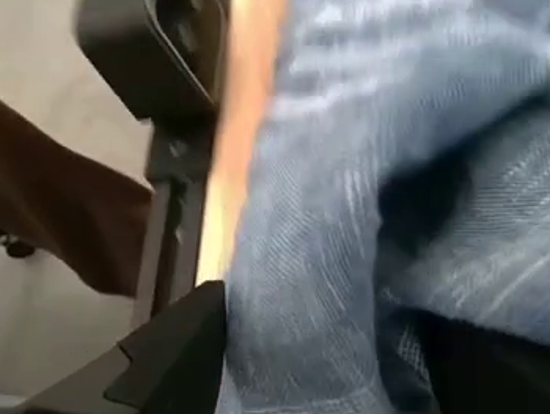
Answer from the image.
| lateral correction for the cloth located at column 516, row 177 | Right |
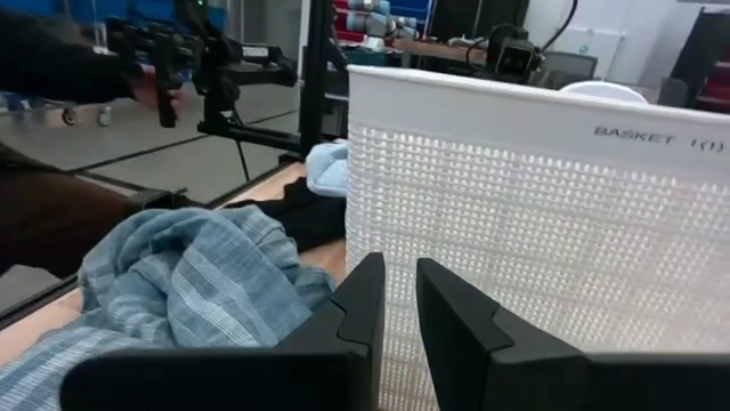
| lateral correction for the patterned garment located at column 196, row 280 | Left |
